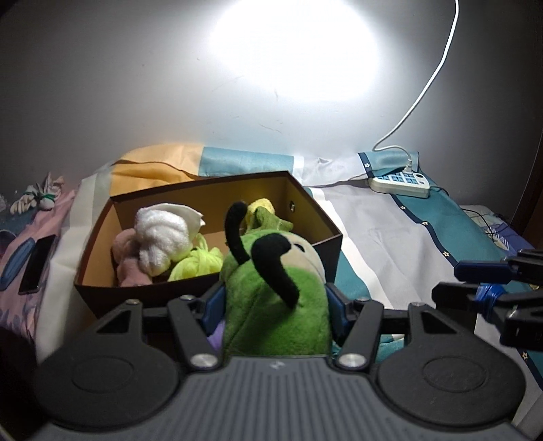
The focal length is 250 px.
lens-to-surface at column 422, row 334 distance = 7 cm
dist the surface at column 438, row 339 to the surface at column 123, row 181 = 60 cm
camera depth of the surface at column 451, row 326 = 7 cm
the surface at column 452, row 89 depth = 60 cm
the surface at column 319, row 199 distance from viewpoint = 56 cm
